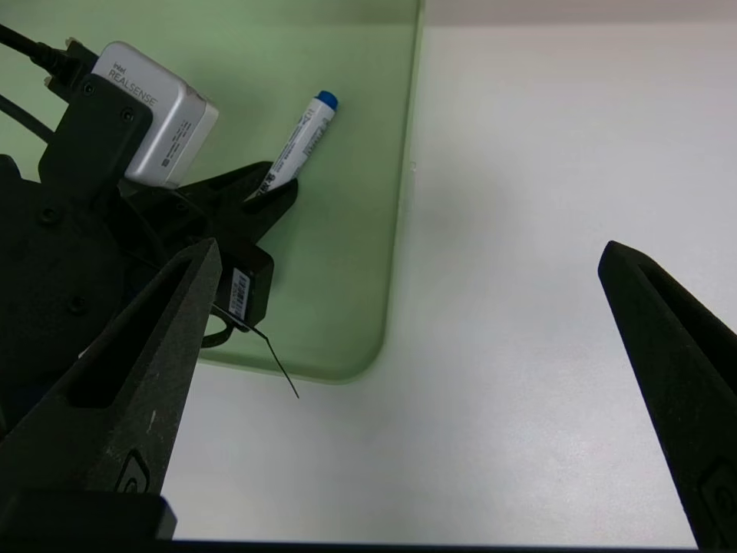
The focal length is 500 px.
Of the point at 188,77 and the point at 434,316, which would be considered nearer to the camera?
the point at 434,316

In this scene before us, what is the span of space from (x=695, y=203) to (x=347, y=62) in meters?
0.220

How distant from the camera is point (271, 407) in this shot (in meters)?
0.321

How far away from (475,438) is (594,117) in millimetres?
198

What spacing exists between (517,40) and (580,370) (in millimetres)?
197

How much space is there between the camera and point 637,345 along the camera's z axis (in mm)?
98

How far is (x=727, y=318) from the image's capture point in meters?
0.267

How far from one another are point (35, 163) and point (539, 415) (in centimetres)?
39.3

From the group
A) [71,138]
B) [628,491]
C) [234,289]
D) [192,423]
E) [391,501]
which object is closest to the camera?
[71,138]

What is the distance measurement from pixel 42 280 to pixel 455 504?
0.245m

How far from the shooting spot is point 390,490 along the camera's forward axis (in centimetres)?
30.2

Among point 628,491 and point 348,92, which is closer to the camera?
point 628,491

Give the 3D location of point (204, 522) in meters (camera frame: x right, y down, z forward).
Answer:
(-0.109, 0.164, 0.328)

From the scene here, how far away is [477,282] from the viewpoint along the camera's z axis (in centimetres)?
29.6

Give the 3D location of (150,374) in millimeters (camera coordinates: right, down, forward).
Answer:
(-35, 16, 80)

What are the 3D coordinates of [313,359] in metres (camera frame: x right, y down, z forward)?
(-0.035, 0.053, 0.314)

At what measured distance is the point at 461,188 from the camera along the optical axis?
300mm

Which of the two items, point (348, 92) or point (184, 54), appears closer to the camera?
point (348, 92)

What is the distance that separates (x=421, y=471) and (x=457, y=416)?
4.1 centimetres

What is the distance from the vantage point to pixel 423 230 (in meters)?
0.304

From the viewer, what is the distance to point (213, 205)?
25.7cm

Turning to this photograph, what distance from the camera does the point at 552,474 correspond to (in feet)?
0.926

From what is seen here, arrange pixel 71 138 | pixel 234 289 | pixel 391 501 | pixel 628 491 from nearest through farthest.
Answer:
pixel 71 138 < pixel 234 289 < pixel 628 491 < pixel 391 501
